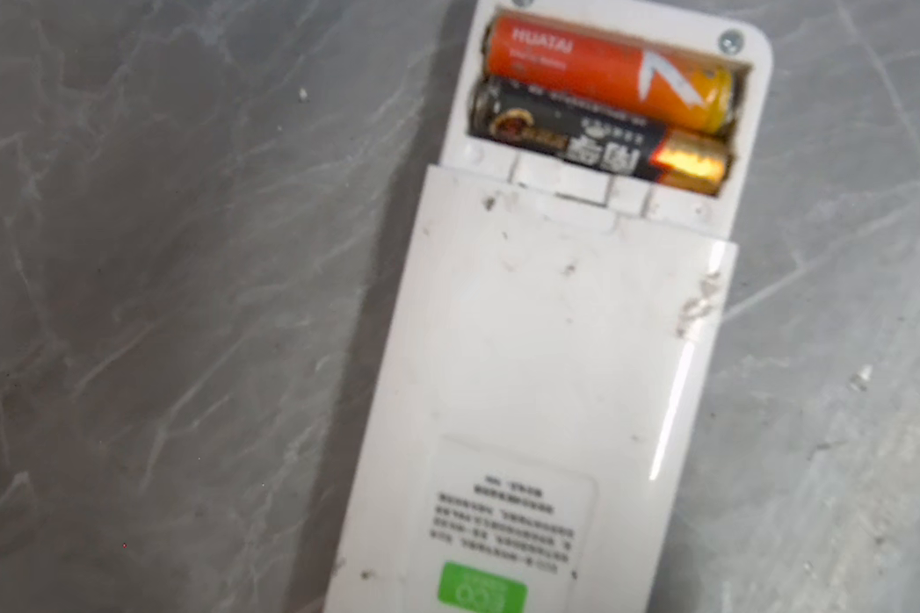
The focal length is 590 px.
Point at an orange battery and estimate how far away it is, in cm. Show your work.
Pixel: (675, 88)
Opposite edges: (487, 41), (734, 104)
Apparent span = sqrt((734 - 487)^2 + (104 - 41)^2) = 255 px
Physical span ≈ 4.3 cm
Depth = focal length * physical span / apparent span = 590 * 4.3 / 255 = 9.9 cm
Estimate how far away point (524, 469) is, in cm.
10.1
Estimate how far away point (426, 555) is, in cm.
10.3
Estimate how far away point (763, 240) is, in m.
0.113
